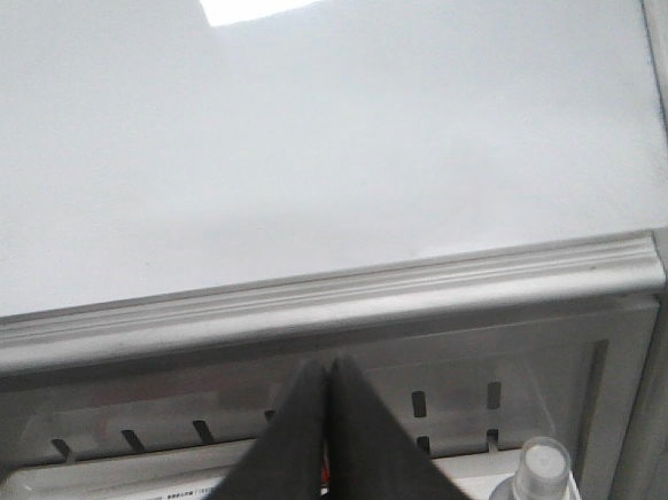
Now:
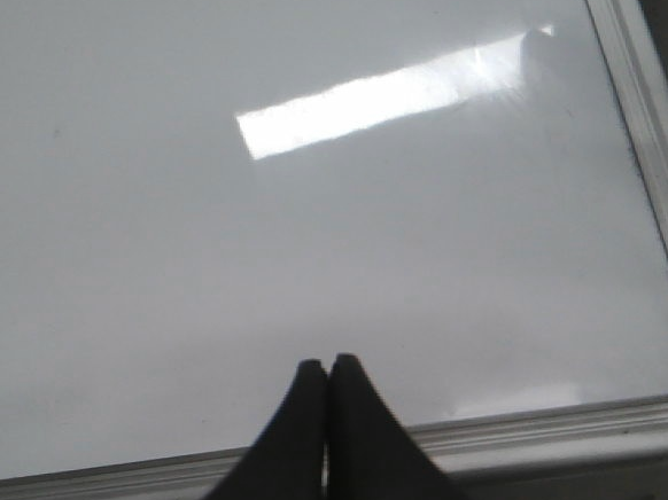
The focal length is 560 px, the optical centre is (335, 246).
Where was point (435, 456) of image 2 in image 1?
[394, 296]
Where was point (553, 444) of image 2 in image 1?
[517, 281]
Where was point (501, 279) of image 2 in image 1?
[474, 109]
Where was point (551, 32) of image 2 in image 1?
out of view
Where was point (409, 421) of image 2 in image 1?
[369, 263]
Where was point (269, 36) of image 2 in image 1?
out of view
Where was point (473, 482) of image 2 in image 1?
[433, 320]
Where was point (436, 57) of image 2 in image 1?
out of view
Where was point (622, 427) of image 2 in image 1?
[590, 263]
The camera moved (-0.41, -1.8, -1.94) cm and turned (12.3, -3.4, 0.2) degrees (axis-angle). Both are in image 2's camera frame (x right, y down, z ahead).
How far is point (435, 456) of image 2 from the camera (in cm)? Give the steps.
Same point in image 1: (394, 296)
Lens distortion: small
Corrected for the turn = (394, 296) rotated by (-12.3, 3.4, -0.2) degrees = (432, 422)
Disparity in y = 422 - 456 = -34 px
Pixels from centre = 422 - 246 = 176 px
Depth = (focal length * move down - pixels from centre * move ahead) / disparity = (560 * (-1.8) - 176 * (-1.94)) / (-34) = (-1008 - (-341.44)) / (-34) = -666.56 / (-34) = 19.6 cm
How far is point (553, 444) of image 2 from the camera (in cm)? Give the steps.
Same point in image 1: (517, 281)
Lens distortion: small
Corrected for the turn = (517, 281) rotated by (-12.3, 3.4, -0.2) degrees = (563, 407)
Disparity in y = 407 - 444 = -37 px
Pixels from centre = 407 - 246 = 161 px
Depth = (focal length * move down - pixels from centre * move ahead) / disparity = (560 * (-1.8) - 161 * (-1.94)) / (-37) = (-1008 - (-312.34)) / (-37) = -695.66 / (-37) = 18.8 cm
